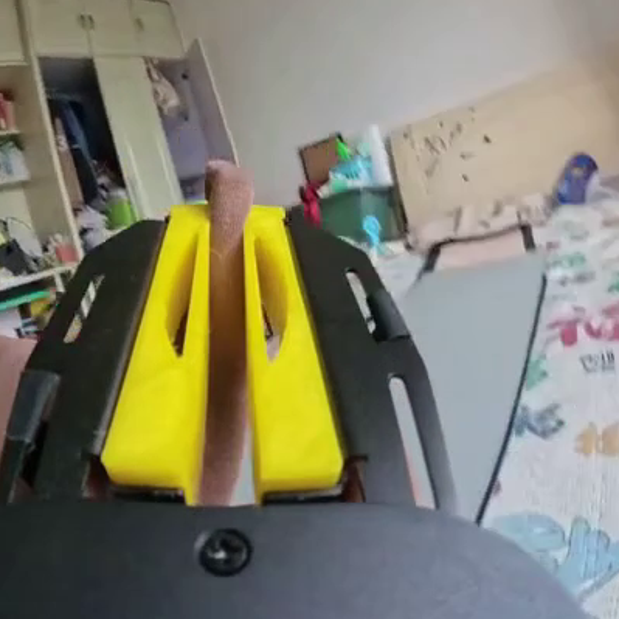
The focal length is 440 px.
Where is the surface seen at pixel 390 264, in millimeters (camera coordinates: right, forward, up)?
(484, 2623, 257)

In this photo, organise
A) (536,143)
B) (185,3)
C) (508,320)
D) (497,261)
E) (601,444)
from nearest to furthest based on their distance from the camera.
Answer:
(601,444) < (508,320) < (497,261) < (536,143) < (185,3)

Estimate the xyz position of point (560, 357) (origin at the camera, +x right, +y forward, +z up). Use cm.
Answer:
(50.6, 83.3, -11.3)

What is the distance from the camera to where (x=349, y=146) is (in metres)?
3.38

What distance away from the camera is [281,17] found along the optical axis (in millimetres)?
3440

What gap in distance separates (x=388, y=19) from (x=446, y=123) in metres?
0.96

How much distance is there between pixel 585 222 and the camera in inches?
73.14

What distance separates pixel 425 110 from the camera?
3050mm

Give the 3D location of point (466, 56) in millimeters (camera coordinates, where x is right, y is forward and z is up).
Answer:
(1196, 2741, 1730)

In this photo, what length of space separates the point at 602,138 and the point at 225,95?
3440mm

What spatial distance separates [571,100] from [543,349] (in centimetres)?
239.9

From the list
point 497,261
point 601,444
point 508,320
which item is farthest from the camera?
point 497,261

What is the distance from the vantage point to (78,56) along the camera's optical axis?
10.572ft

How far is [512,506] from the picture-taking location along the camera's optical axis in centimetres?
51.3

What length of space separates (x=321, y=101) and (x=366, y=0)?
94.6 cm

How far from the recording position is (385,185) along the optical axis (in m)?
3.28

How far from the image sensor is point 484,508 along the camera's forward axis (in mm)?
526

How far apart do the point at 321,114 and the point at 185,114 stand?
169.0 centimetres

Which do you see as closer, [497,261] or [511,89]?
[497,261]

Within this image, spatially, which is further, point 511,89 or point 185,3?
point 185,3

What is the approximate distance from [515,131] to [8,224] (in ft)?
14.05

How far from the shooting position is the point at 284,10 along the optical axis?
11.135ft

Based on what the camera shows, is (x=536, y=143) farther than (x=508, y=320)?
Yes
